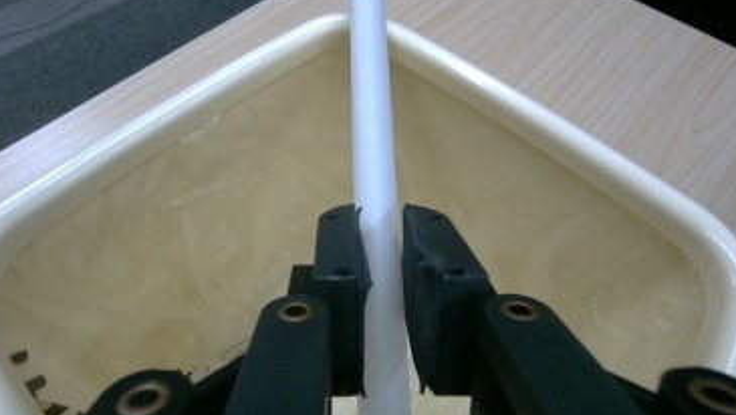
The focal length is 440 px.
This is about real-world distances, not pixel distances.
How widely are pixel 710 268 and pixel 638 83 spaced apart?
0.308 meters

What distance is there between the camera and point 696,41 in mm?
409

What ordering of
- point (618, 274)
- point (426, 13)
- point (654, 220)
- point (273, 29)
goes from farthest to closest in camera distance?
1. point (426, 13)
2. point (273, 29)
3. point (618, 274)
4. point (654, 220)

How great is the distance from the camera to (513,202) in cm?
16.8

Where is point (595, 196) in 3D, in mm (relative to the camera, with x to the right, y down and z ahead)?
(72, -3, 141)

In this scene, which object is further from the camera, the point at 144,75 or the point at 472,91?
the point at 144,75

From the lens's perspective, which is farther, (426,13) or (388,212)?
(426,13)

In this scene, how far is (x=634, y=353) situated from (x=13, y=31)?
66.51 inches

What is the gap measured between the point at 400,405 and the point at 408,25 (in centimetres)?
36.4

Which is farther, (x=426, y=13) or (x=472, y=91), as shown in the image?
(x=426, y=13)

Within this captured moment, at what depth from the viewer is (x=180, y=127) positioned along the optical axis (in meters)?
0.129

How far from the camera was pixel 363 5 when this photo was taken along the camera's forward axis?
13.9 cm

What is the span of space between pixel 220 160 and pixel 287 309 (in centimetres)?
9.6

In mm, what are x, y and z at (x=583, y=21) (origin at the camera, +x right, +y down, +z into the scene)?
(196, -170, 409)

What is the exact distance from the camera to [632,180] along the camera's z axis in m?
0.132

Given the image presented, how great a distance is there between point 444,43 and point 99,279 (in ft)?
1.079

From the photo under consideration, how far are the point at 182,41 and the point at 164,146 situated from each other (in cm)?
134.8

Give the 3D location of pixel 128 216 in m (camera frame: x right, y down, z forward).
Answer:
(-0.076, 0.003, 0.134)

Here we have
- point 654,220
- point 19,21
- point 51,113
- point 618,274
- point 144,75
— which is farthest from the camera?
point 19,21

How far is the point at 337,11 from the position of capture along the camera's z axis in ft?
1.281

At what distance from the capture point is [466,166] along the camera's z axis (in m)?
0.172

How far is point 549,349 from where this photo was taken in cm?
6.2

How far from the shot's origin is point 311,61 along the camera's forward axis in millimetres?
156
